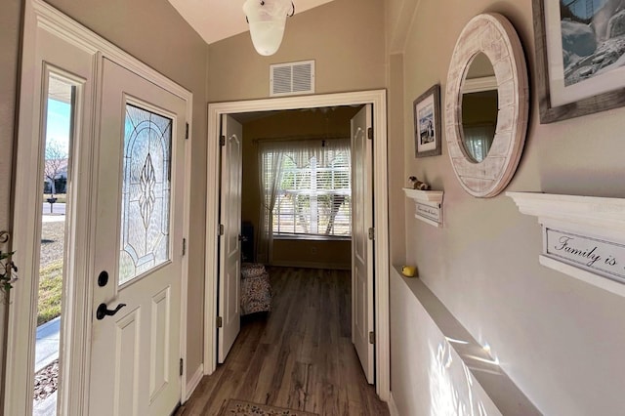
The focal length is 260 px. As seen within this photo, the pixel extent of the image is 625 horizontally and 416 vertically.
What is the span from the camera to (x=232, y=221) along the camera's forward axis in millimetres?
2365

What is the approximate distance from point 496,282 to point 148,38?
2.03m

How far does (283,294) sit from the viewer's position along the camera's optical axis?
381 cm

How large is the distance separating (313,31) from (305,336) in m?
2.76

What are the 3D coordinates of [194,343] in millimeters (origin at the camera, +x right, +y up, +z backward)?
(-908, -1043, -2008)

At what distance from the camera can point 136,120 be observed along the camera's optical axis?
1417 mm

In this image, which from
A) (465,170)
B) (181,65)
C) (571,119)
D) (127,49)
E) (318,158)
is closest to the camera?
(571,119)

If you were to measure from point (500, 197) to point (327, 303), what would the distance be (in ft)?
10.1

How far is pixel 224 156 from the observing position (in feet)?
7.09

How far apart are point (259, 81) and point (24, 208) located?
1651 mm

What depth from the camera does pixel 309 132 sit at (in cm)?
493

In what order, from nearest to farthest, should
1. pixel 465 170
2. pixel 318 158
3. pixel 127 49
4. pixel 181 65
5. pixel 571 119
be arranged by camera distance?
pixel 571 119 → pixel 465 170 → pixel 127 49 → pixel 181 65 → pixel 318 158

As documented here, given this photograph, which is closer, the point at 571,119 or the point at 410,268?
the point at 571,119

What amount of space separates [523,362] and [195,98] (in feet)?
7.50

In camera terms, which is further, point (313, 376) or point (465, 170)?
point (313, 376)

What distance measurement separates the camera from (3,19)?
843mm

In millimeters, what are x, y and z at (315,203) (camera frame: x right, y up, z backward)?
(65, 84, -4969)

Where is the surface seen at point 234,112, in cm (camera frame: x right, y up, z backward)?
(-63, 78, -212)

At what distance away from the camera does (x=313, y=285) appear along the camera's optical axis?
4.16 meters

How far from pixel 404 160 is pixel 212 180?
1495 mm

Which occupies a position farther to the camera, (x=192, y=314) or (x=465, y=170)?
(x=192, y=314)

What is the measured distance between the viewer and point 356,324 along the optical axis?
2.35 meters

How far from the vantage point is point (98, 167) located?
1.18 meters
